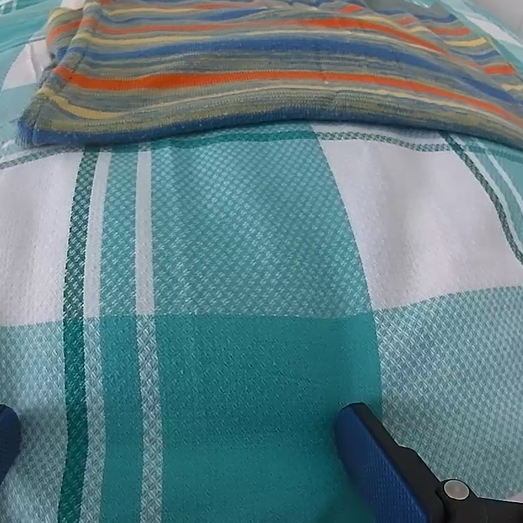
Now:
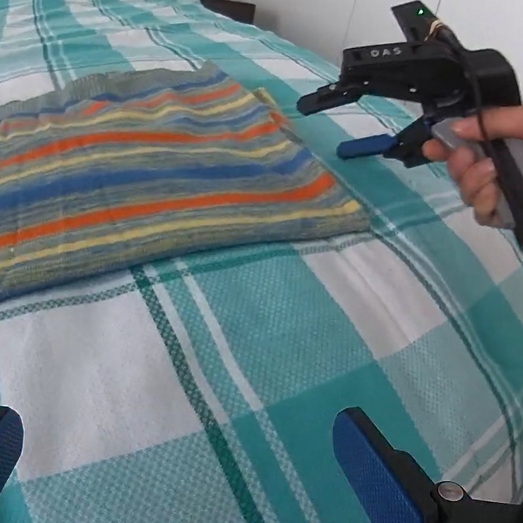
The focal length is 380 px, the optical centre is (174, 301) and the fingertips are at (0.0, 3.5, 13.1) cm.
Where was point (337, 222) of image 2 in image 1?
out of view
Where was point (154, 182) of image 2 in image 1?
[438, 73]
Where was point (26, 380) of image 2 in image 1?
[374, 200]
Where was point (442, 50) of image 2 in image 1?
out of view
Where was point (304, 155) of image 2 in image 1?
out of view
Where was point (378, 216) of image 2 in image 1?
out of view
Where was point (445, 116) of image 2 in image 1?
out of view
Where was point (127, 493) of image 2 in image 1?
[477, 333]
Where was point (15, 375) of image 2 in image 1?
[362, 192]
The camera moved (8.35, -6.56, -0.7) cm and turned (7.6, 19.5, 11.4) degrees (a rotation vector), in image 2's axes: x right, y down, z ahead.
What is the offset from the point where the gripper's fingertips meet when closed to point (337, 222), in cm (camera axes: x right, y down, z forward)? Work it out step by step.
Match in image 1: out of view, so can't triangulate
Estimated depth ~ 23.6 cm
Right of the camera ~ 11.0 cm
Down from the camera ~ -5.4 cm
Offset = (right, down, depth) - fingertips = (11.0, -5.4, 23.6) - (0.0, 3.5, 13.1) = (11.0, -8.9, 10.5) cm
Would the fingertips close on that exact spot? no
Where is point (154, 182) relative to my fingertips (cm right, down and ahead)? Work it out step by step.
Match in image 1: (438, 73)
Lens distortion: too large to triangulate
Estimated depth ~ 22.9 cm
Right of the camera ~ -1.3 cm
Down from the camera ~ -7.5 cm
Offset = (right, down, depth) - fingertips = (-1.3, -7.5, 22.9) - (0.0, 3.5, 13.1) = (-1.3, -11.0, 9.8) cm
Would the fingertips close on that exact spot? no
